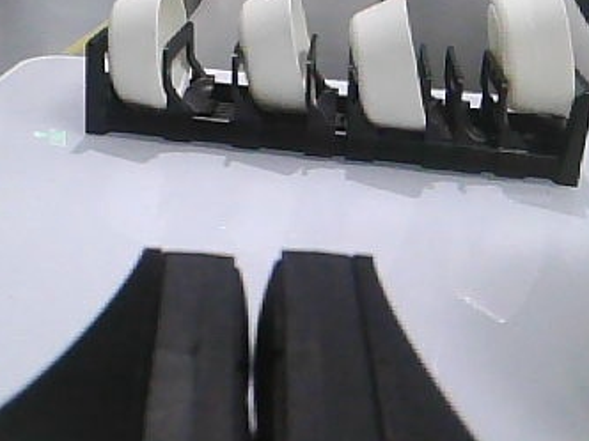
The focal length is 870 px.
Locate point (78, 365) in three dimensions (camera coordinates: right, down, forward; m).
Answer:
(-0.022, 0.014, 0.089)

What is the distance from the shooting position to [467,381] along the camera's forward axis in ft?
1.50

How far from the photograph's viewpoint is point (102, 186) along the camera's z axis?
0.63 metres

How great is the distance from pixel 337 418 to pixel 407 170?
0.62m

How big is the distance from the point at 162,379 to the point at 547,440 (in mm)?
367

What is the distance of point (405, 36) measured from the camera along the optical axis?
2.186ft

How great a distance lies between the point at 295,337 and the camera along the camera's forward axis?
9.7 centimetres

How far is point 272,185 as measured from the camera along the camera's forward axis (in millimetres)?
655

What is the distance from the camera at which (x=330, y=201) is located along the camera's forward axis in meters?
0.64

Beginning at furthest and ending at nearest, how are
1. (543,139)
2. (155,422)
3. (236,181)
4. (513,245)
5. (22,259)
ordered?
(543,139) → (236,181) → (513,245) → (22,259) → (155,422)

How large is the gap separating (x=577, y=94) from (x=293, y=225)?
0.25 metres

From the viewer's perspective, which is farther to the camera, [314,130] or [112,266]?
[314,130]

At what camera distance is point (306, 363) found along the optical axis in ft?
0.30

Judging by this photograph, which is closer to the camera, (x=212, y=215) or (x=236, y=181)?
(x=212, y=215)

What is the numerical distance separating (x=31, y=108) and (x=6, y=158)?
4.55 inches

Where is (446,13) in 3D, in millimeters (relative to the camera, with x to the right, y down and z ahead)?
(177, -242, 1004)

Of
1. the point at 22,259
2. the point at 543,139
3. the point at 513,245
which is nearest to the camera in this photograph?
the point at 22,259

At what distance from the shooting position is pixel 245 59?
0.70 meters

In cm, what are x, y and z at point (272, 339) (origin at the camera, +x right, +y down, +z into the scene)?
(-0.3, 1.3, 10.1)

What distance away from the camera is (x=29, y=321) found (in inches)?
18.50

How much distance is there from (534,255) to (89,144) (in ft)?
1.15

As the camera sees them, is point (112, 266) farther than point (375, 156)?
No
